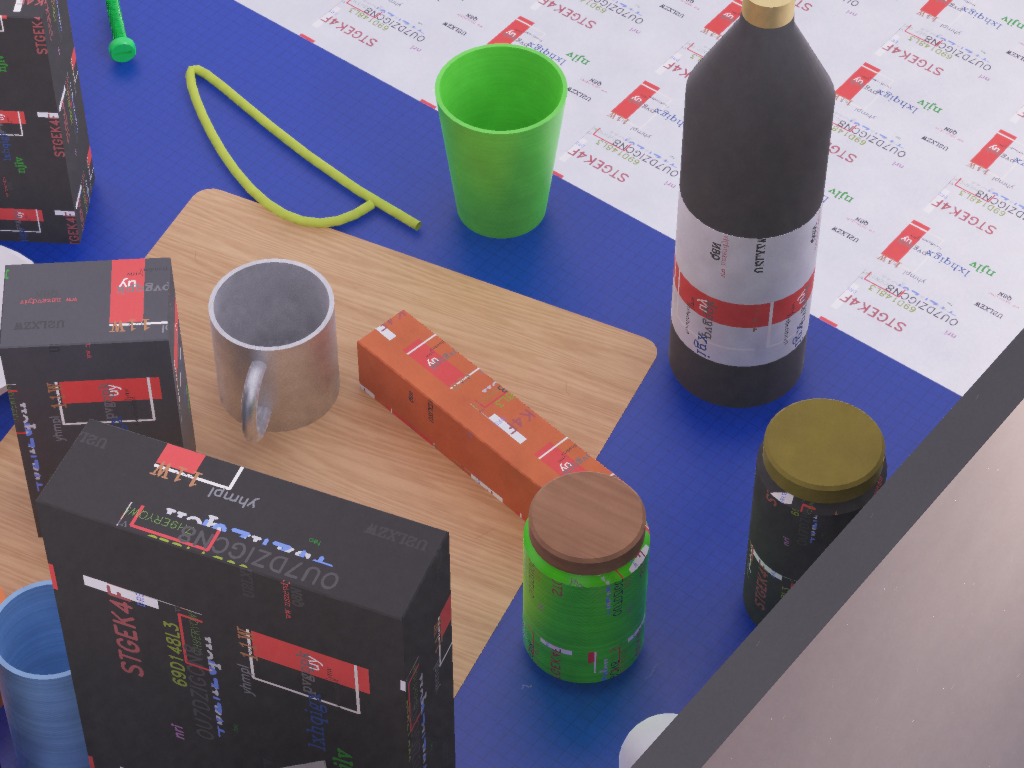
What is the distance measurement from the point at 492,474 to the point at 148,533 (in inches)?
15.50

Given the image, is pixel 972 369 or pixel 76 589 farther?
pixel 972 369

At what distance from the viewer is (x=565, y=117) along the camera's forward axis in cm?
317.2

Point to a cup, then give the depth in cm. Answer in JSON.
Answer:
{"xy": [501, 162], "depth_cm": 179.1}

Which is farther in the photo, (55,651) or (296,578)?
(55,651)

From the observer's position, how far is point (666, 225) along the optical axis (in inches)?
120.35

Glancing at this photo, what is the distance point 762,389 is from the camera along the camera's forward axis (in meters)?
1.75

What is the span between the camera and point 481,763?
5.182 feet

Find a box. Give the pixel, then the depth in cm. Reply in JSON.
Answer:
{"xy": [91, 357], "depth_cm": 156.7}

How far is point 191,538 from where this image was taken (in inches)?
52.54

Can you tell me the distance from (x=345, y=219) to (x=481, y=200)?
0.325 feet

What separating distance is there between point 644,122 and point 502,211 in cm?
135.6

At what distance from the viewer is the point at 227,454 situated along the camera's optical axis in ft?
5.68

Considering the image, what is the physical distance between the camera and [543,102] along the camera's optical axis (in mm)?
1836

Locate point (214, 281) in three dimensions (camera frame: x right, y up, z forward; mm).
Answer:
(-198, 68, 1830)

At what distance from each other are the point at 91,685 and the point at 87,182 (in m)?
0.51

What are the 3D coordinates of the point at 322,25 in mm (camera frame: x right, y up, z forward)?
(-226, 428, 3278)

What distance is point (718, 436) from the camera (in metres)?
1.74

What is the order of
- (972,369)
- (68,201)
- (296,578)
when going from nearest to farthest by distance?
(296,578), (68,201), (972,369)
